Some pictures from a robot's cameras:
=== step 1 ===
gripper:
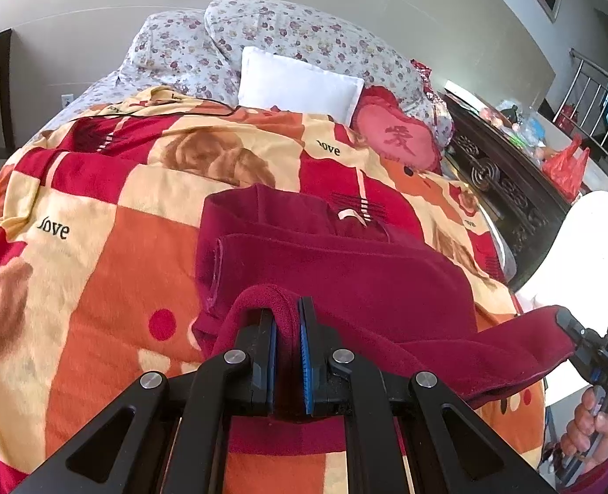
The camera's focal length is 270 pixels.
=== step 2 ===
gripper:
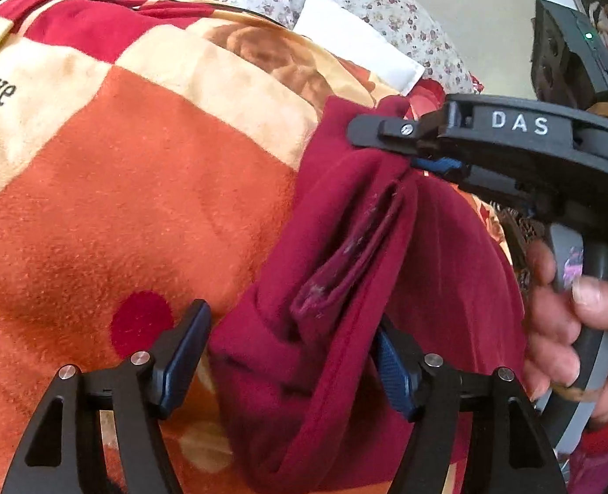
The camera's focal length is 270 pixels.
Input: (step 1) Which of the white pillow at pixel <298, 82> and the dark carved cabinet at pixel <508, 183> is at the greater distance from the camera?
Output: The dark carved cabinet, by depth.
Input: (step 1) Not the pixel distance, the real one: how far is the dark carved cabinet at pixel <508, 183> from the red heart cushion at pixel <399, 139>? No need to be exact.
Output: About 60 centimeters apart.
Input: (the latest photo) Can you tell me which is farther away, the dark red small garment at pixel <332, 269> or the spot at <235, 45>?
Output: Looks like the spot at <235, 45>.
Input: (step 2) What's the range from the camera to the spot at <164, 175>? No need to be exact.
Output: Close to 12 centimeters.
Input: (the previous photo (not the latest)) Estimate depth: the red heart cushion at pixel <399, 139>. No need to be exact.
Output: Looks like 86 centimeters.
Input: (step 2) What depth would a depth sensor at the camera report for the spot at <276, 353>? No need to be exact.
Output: Roughly 11 centimeters.
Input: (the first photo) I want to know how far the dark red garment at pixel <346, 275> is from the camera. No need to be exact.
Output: Estimated at 30 centimeters.
